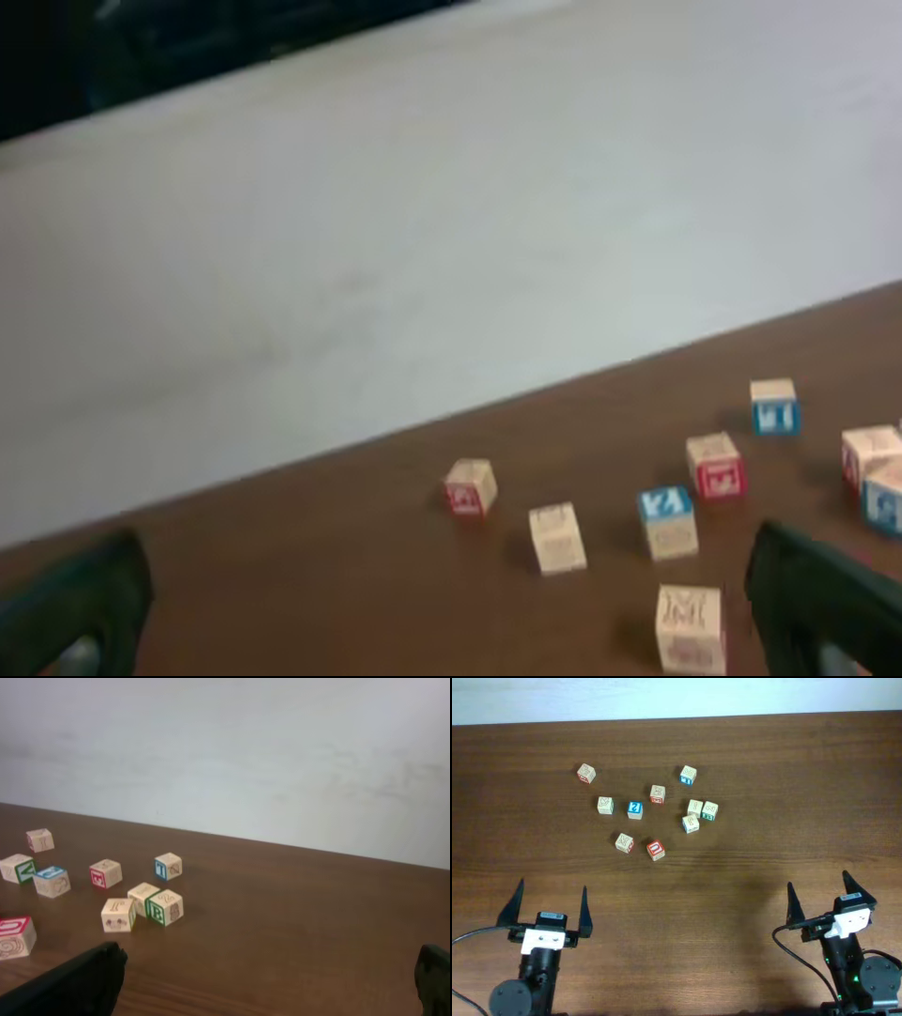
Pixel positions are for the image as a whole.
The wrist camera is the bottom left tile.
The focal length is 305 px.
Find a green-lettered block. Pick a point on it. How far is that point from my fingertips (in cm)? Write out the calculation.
Where the fingertips would meet: at (267, 957), depth: about 9.5 cm
Green-lettered block: at (164, 906), depth: about 37.7 cm
Ahead = object depth - fingertip depth = 37.7 - 9.5 = 28.2 cm
Right of the fingertips: about -12.9 cm
Down from the fingertips: about 4.0 cm
Distance = sqrt(ahead^2 + right^2 + down^2) = sqrt(28.2^2 + (-12.9)^2 + 4.0^2) = 31.3 cm
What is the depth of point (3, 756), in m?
0.680
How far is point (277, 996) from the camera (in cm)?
30.8
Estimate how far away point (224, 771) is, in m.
0.608
